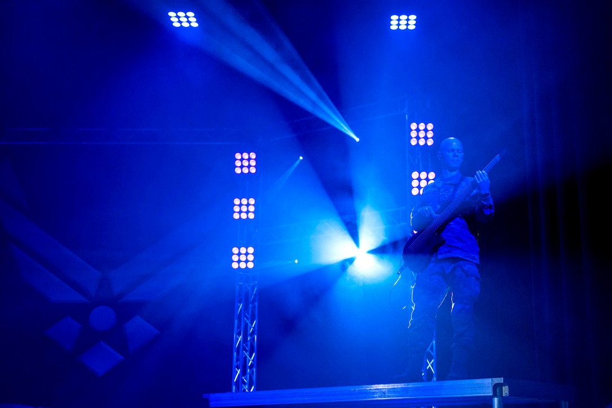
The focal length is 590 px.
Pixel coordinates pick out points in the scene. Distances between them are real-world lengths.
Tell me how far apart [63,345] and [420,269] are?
6.32 metres

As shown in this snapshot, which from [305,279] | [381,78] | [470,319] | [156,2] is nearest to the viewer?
[470,319]

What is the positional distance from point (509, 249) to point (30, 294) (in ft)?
21.8

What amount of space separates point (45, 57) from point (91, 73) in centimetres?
53

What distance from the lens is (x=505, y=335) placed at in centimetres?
485

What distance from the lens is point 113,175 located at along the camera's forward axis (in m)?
8.80

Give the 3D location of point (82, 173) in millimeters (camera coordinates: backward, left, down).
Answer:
(-8703, 3282, -454)

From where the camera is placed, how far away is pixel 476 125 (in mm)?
5715

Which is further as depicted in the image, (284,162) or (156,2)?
(284,162)

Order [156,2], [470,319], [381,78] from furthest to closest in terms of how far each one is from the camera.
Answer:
1. [381,78]
2. [156,2]
3. [470,319]

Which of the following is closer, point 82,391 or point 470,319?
point 470,319

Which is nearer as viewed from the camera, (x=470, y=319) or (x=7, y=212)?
(x=470, y=319)

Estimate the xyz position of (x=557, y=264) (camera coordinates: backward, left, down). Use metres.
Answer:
(-4.18, -1.77, 0.43)

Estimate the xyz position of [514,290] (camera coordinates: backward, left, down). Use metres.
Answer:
(-4.81, -1.69, 0.70)

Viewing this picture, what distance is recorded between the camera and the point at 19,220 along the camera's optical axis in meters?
8.45

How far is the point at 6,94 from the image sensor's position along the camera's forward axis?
749 cm

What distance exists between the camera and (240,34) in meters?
6.45

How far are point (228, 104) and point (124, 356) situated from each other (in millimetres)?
3863

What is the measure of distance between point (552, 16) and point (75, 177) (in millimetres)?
6823

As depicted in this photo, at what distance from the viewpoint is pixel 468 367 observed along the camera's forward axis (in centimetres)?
355

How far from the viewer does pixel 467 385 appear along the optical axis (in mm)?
2762

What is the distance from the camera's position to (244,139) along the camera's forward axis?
26.2 ft

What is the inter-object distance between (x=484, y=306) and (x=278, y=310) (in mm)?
4301
